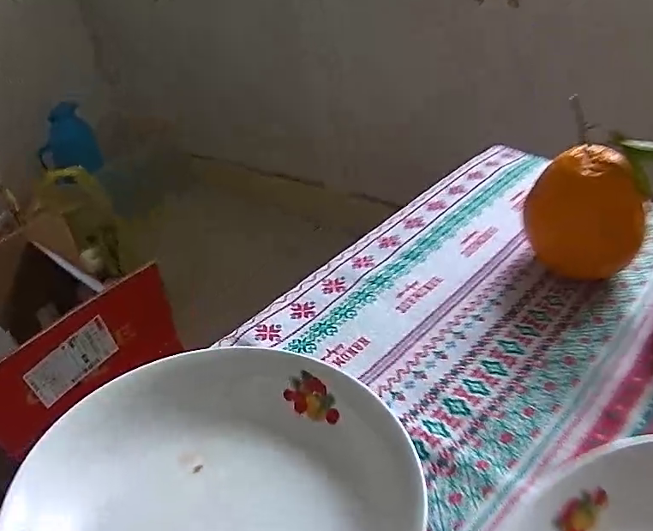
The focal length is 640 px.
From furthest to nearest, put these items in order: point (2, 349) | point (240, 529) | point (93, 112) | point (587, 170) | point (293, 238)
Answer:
point (93, 112) → point (293, 238) → point (2, 349) → point (587, 170) → point (240, 529)

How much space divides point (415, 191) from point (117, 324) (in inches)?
28.66

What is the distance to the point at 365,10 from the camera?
1.16m

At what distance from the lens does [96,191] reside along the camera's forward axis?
1263 mm

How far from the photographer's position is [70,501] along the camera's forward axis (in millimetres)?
262

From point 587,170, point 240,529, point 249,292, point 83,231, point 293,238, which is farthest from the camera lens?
point 293,238

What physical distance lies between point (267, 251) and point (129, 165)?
21.13 inches

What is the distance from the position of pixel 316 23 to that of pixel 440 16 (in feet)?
0.94

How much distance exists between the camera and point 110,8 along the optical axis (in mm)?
1604

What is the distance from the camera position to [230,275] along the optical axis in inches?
56.84

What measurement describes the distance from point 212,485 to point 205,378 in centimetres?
5.5

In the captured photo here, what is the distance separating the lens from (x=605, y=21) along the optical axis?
34.54 inches

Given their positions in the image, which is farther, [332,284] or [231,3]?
[231,3]

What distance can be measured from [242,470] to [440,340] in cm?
13.3

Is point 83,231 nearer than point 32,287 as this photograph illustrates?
No

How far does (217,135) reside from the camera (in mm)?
1645

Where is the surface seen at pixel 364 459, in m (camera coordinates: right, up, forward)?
(0.018, -0.084, 0.272)

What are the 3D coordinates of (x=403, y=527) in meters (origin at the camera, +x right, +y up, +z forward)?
(0.031, -0.100, 0.231)

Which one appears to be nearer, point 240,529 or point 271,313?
point 240,529

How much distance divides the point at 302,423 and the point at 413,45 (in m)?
0.99

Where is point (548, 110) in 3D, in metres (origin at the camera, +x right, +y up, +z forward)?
(0.379, 0.277, 1.033)

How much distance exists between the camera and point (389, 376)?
1.094 feet

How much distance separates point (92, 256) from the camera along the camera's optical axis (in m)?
1.25
